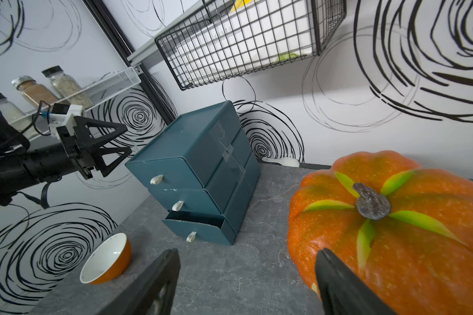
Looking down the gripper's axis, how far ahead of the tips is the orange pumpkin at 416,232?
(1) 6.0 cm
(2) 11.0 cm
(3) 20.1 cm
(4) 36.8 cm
1

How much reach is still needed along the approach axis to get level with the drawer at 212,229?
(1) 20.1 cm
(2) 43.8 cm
1

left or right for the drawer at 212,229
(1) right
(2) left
2

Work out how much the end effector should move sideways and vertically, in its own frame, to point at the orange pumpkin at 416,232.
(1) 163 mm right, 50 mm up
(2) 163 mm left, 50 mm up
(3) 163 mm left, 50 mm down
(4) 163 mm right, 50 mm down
4

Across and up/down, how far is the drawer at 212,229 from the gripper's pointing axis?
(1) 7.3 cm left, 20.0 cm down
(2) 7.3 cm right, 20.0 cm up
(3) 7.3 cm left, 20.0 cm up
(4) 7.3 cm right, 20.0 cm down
1

